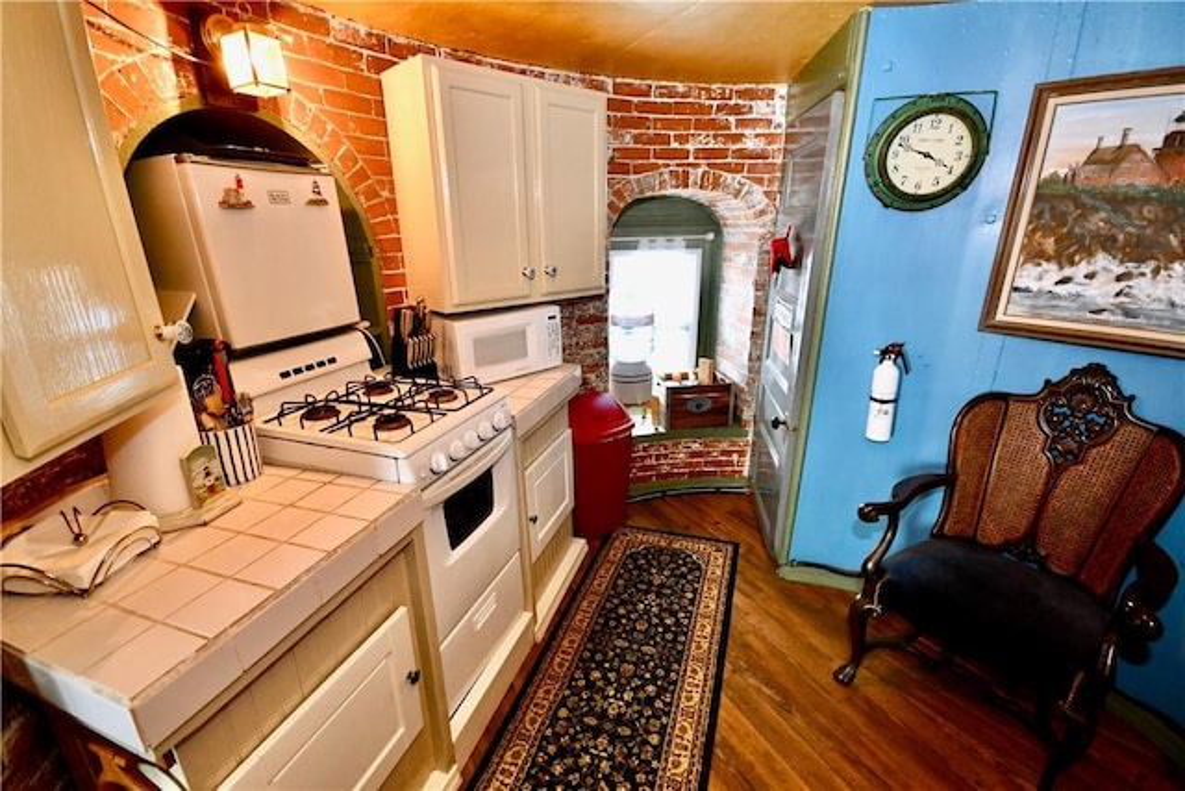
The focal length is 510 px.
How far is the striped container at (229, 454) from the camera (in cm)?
134.2
